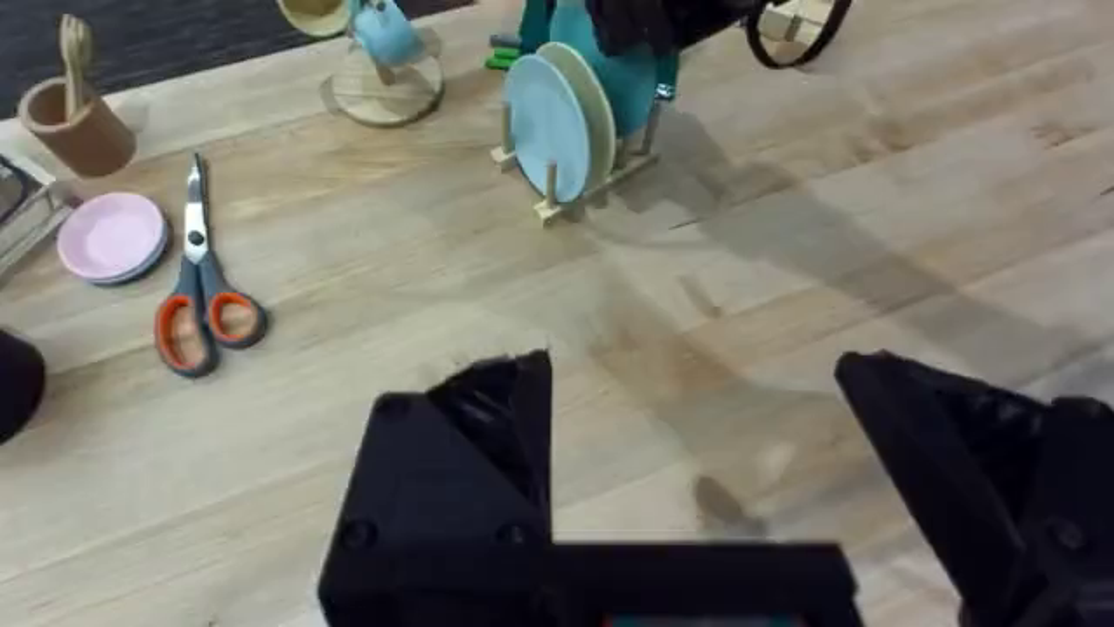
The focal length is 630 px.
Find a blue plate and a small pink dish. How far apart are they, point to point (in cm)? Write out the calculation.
Blue plate: at (556, 121), depth: about 46.8 cm
Small pink dish: at (112, 235), depth: about 51.2 cm
Gap in the image plane: about 36.7 cm
Depth gap = 51.2 - 46.8 = 4.4 cm
Total distance = sqrt(gap in the image plane^2 + depth gap^2) = sqrt(36.7^2 + 4.4^2) = 37.0 cm
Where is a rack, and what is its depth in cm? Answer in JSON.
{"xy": [550, 206], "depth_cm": 52.2}
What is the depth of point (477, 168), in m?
0.562
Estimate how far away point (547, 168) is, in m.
0.499
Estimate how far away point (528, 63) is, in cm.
46.7
